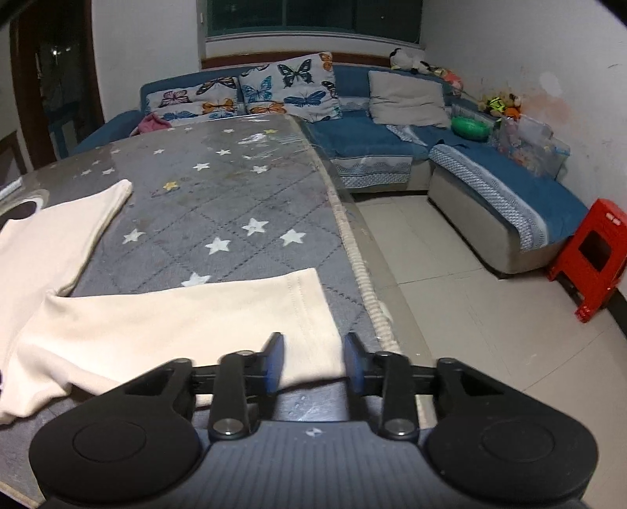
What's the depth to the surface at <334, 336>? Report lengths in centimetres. 16.6 cm.
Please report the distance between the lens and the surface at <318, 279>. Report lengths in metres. 0.213 m.
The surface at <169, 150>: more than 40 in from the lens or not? No.
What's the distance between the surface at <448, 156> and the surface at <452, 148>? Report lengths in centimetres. 10.4 cm.
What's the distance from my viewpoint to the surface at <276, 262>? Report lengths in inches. 8.9 in.
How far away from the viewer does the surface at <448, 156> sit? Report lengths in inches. 50.6 in.
